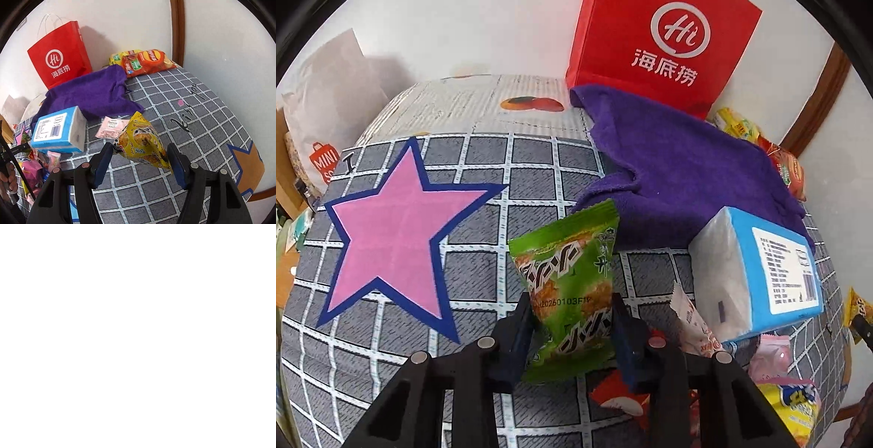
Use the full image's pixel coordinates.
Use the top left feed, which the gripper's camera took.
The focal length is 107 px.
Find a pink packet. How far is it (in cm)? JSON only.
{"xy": [112, 128], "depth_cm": 20.7}
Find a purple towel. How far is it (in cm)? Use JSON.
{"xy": [93, 93], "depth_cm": 31.6}
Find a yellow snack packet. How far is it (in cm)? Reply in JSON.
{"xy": [143, 143], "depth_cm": 9.0}
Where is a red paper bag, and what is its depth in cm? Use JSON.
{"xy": [60, 55], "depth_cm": 26.3}
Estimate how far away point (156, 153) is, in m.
0.09
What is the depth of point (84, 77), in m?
0.35
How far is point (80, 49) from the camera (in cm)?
30.1
